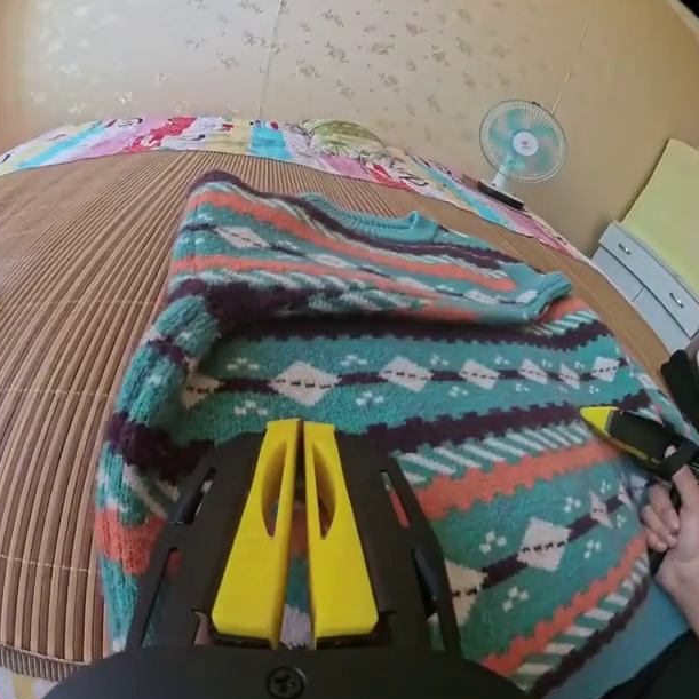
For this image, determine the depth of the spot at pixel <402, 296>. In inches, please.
12.4 in
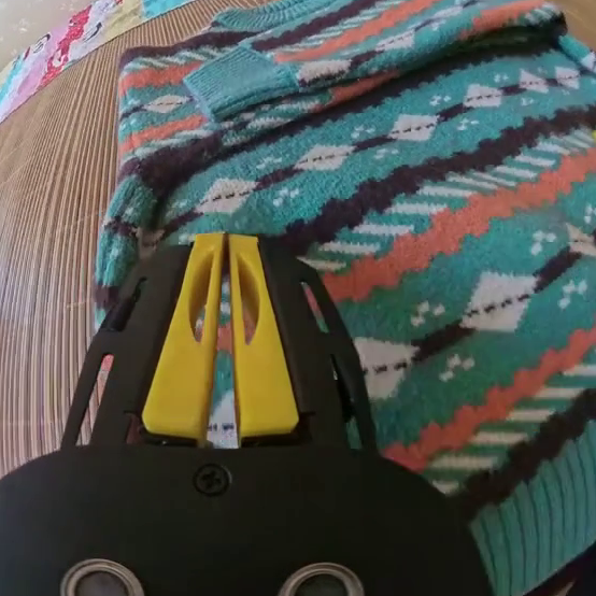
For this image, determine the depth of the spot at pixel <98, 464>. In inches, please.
1.8 in
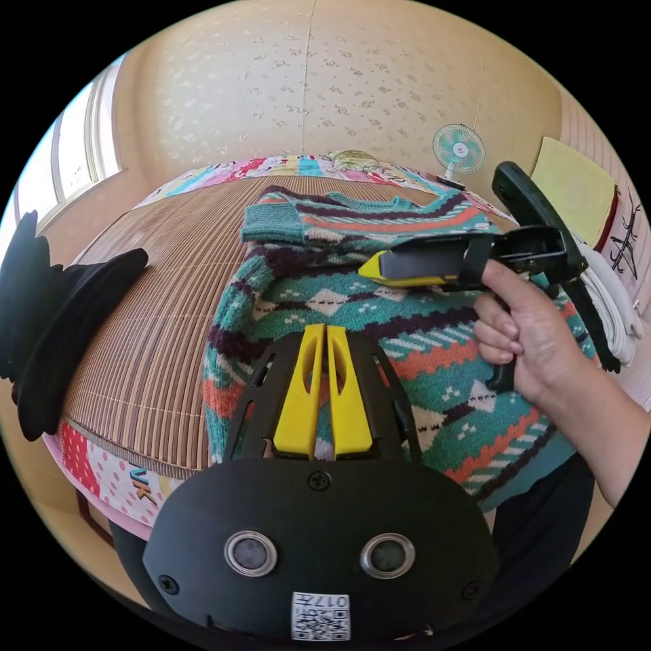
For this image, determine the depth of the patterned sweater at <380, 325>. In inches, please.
7.9 in
